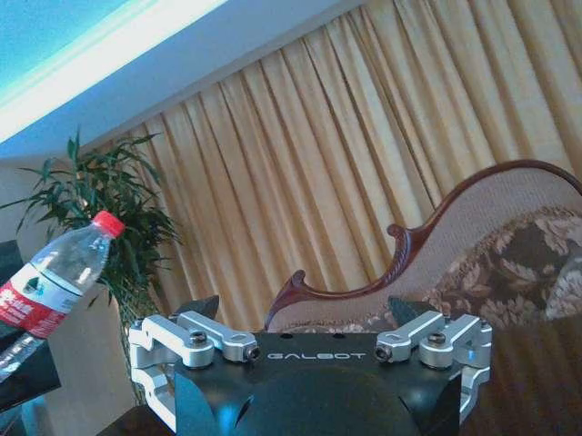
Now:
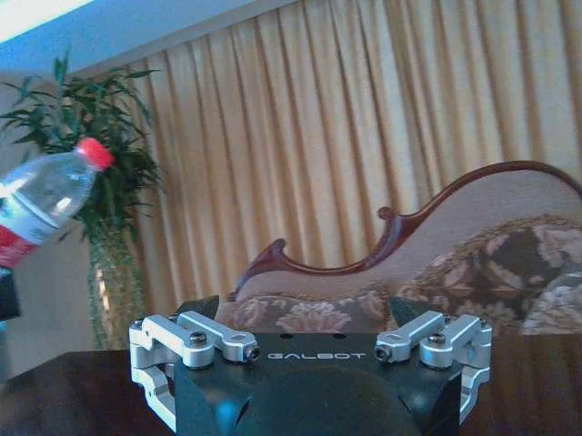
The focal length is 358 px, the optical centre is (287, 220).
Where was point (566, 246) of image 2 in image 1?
[568, 233]
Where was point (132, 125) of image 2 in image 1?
[142, 187]
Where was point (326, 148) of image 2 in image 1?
[326, 178]
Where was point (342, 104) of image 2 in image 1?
[334, 135]
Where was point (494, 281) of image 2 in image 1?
[509, 277]
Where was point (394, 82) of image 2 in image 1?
[379, 107]
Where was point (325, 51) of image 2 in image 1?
[310, 90]
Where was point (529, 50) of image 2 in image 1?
[496, 60]
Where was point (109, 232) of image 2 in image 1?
[135, 290]
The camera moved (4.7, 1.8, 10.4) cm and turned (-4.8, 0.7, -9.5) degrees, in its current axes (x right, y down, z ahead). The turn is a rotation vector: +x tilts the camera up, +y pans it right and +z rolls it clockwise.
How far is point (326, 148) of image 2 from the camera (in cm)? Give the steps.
Same point in image 1: (326, 178)
Lens distortion: small
Without the rotation = (326, 178) rotated by (4.8, -0.7, 9.5) degrees = (331, 154)
Shift in y = 154 - 148 = 6 px, too small to triangulate
Depth by eye ~ 226.5 cm
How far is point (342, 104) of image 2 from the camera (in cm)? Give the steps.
Same point in image 1: (334, 135)
Lens distortion: small
Without the rotation = (334, 135) rotated by (4.8, -0.7, 9.5) degrees = (347, 112)
Shift in y = 112 - 104 = 8 px, too small to triangulate
Depth by eye ~ 221.2 cm
